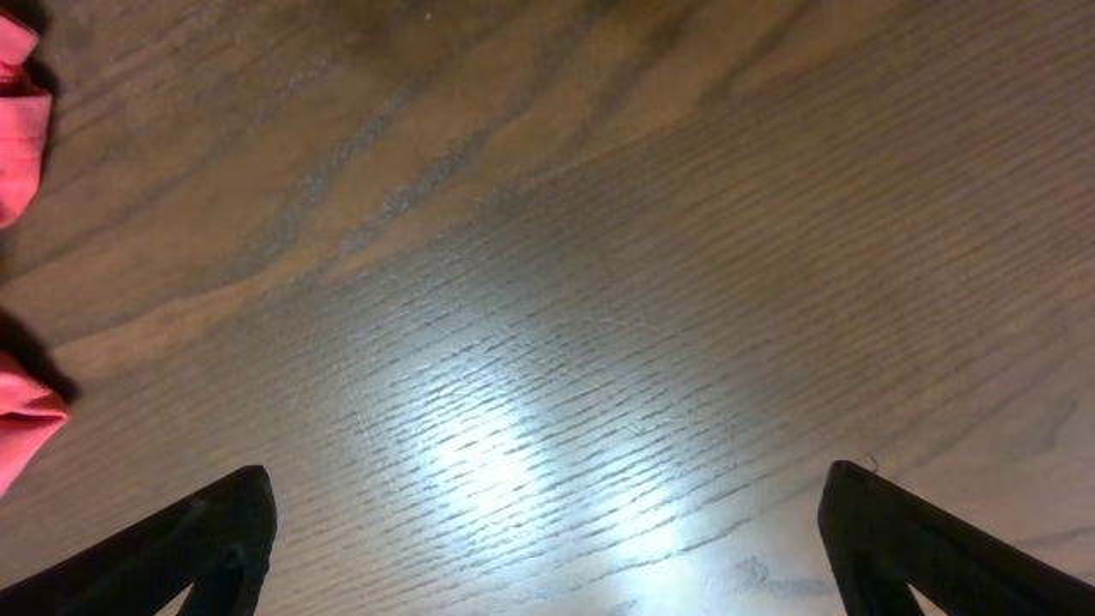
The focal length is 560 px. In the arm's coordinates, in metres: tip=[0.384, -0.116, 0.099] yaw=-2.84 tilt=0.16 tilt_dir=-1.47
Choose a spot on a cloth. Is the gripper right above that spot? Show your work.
Cloth: pixel (31, 408)
Going straight down, the gripper lands at: (534, 319)
Error right in the picture ≈ -0.190 m
Error up in the picture ≈ -0.034 m
Picture right, in the arm's axes = (cos(yaw), sin(yaw)) = (cos(-2.84), sin(-2.84)) = (-0.955, -0.297)
Picture up, in the arm's axes = (-sin(yaw), cos(yaw)) = (0.297, -0.955)
Move = error right · picture right + error up · picture up = -0.190 · (-0.955, -0.297) + (-0.034) · (0.297, -0.955) = (0.171, 0.089) m
New position = tip + move = (0.384, -0.116) + (0.171, 0.089) = (0.555, -0.027) m
Distance to move = √(0.171² + 0.089²) = 0.193 m
Lined up (within 0.02 m)? 0.193 ≥ 0.02, so no
